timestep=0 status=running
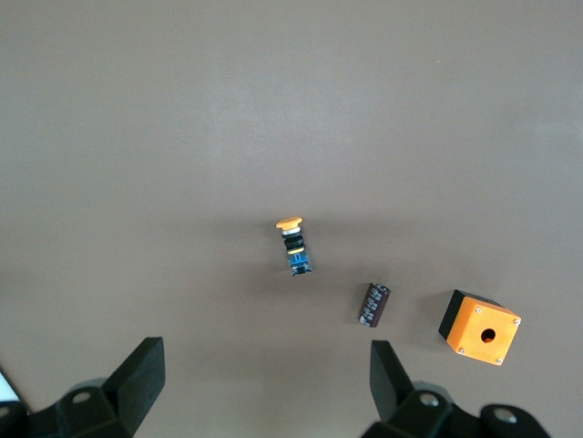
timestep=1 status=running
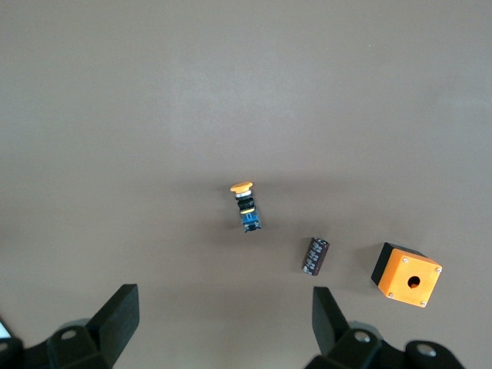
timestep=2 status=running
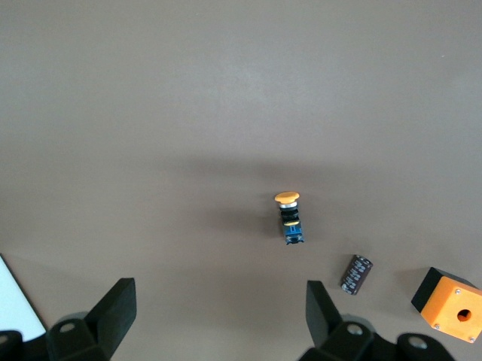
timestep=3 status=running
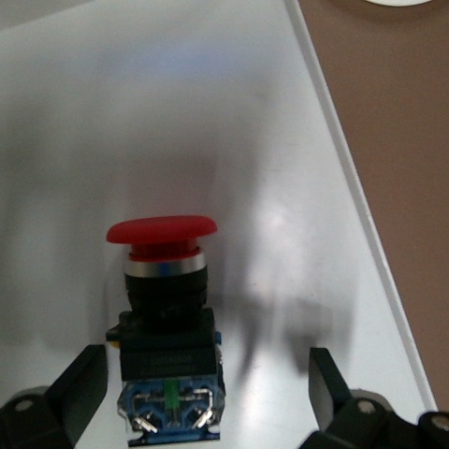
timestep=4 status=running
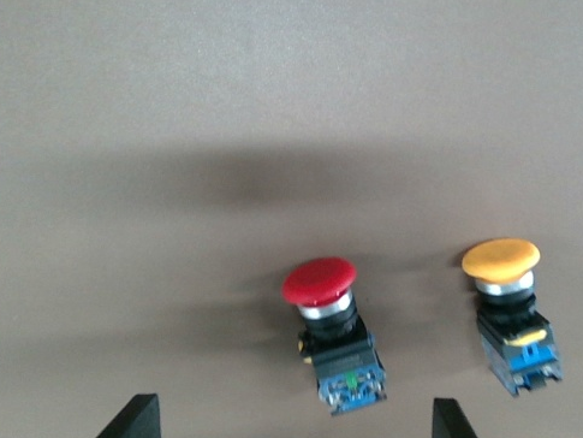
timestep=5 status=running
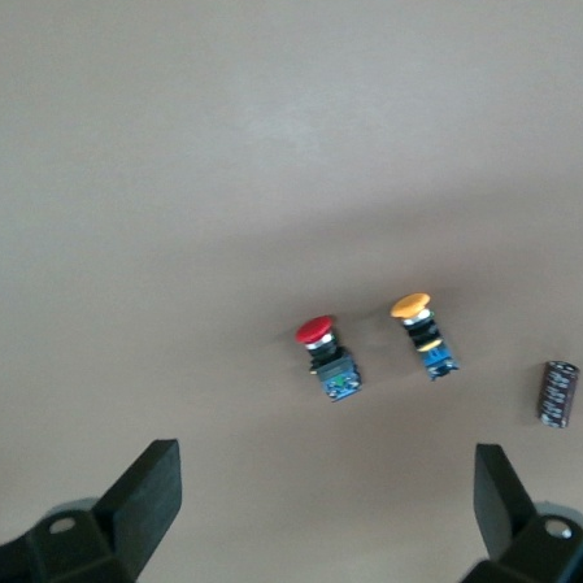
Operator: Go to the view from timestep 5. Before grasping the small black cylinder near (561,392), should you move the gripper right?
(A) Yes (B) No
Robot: (A)
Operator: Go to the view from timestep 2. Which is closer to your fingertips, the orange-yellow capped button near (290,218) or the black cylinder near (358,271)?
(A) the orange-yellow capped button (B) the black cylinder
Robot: (A)
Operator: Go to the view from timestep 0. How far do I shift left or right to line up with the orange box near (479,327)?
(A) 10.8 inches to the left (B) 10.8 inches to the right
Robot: (B)
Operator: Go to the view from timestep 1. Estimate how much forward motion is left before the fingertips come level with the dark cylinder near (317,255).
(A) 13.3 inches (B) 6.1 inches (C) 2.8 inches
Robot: (A)
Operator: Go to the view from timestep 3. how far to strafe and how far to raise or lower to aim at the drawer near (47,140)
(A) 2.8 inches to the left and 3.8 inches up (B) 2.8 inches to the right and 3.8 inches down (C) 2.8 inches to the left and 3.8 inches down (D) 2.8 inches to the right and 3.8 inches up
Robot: (A)
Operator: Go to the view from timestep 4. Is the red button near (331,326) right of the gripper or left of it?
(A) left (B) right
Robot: (B)
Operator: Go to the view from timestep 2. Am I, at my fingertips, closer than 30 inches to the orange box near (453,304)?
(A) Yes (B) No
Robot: (A)
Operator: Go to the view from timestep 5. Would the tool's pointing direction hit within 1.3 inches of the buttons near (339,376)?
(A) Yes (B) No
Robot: (B)
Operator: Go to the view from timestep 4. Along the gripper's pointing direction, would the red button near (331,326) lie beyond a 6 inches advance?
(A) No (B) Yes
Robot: (A)
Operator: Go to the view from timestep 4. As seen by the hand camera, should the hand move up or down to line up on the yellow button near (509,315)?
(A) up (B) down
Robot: (A)
